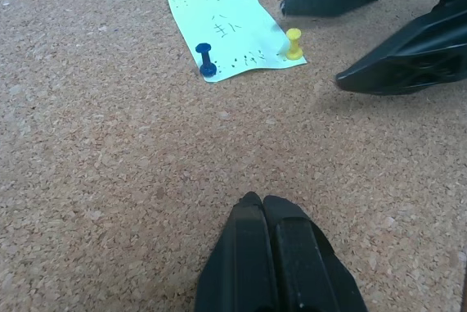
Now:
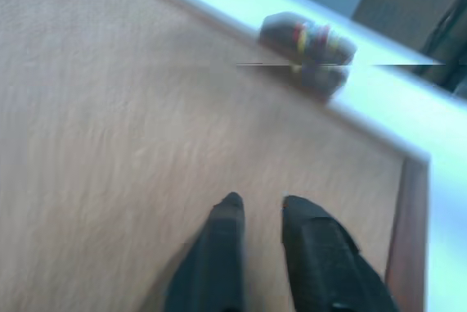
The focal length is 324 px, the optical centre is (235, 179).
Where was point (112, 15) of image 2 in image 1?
out of view
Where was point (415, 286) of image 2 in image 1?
out of view
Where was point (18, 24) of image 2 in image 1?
out of view
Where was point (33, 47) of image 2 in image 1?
out of view
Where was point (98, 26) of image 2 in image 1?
out of view
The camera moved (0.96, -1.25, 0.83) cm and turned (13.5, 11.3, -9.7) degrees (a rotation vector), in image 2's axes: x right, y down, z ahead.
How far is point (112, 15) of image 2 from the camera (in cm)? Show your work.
Match in image 1: out of view, so can't triangulate
Estimated depth ≈ 22.5 cm
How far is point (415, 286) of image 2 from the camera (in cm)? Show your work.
Match in image 1: out of view, so can't triangulate
Estimated depth ≈ 14.3 cm
